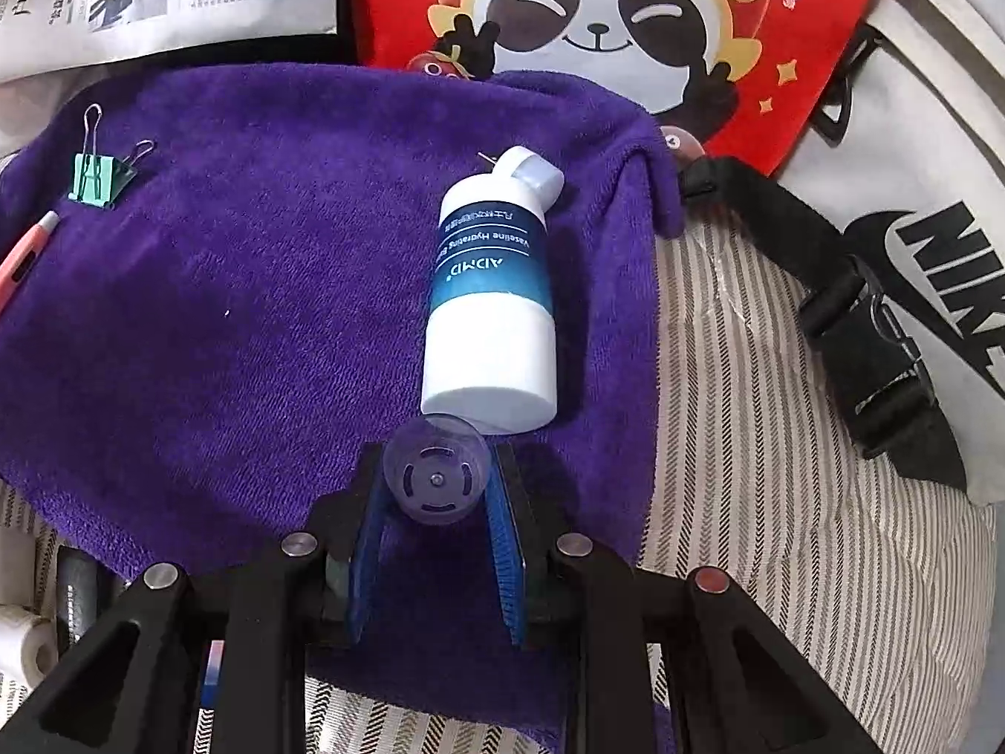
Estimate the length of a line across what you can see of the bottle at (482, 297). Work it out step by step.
True size ≈ 3.3 cm
Opposite edges: (431, 297), (551, 298)
Size in pixels = √((551 − 431)² + (298 − 297)²) = 120 px
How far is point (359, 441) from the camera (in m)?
0.132
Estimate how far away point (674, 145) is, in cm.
18.2
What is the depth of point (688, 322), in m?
0.161
